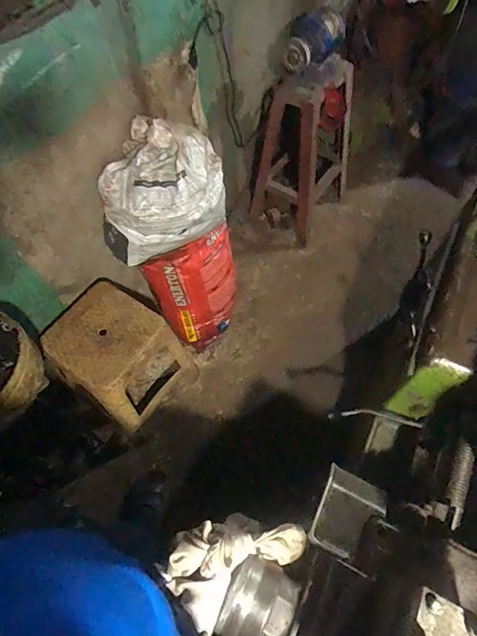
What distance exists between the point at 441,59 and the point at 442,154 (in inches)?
20.52

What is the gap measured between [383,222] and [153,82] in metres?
1.389

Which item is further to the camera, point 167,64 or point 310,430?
point 310,430

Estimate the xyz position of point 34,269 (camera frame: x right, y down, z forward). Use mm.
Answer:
(-615, -145, 1190)

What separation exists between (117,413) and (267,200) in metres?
1.246

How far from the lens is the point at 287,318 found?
177.4 cm

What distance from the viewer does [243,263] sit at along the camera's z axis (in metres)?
1.881

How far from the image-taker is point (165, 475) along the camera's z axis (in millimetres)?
1489

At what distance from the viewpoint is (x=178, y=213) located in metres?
1.151

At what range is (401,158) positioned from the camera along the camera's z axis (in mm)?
2204

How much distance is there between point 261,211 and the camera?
2.125m

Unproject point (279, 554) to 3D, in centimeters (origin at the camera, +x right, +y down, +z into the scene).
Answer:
(6.2, 36.0, 60.0)

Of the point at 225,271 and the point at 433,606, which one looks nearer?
the point at 433,606

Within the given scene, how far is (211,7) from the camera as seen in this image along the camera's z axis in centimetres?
113.8

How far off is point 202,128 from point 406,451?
1.308 meters

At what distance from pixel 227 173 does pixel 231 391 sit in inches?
41.56

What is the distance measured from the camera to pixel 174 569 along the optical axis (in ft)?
1.824

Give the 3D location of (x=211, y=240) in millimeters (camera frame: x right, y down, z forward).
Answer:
(-95, -268, 1361)

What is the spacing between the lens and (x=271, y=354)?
1681 millimetres

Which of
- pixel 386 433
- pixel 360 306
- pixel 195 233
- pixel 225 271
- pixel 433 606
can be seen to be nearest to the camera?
pixel 433 606

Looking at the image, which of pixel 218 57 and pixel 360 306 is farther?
pixel 360 306

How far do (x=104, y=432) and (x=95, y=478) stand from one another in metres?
0.223

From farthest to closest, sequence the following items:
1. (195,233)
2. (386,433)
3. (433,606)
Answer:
1. (195,233)
2. (386,433)
3. (433,606)
